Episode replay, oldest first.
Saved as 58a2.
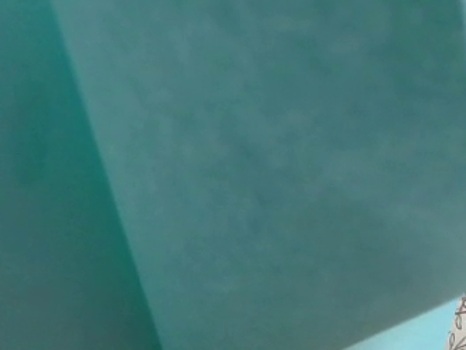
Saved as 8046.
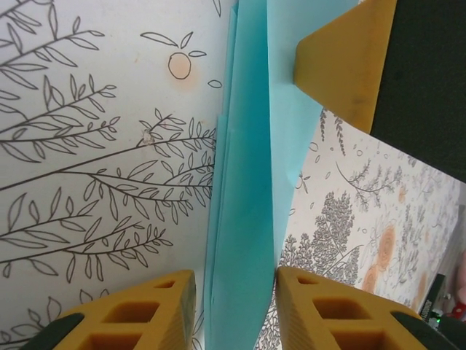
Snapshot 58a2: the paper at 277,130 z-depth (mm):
62
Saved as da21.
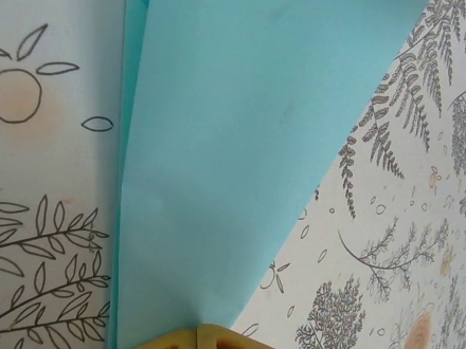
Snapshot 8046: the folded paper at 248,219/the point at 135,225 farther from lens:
folded paper at 248,219
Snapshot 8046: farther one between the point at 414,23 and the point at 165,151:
point at 165,151
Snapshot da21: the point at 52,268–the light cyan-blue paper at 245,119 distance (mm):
43
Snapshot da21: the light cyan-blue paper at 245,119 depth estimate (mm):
78
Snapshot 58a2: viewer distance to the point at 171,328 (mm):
67
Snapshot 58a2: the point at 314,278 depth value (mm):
76
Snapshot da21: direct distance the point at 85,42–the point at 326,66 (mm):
44
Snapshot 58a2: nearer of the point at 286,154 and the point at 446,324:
point at 286,154
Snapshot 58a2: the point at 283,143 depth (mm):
63
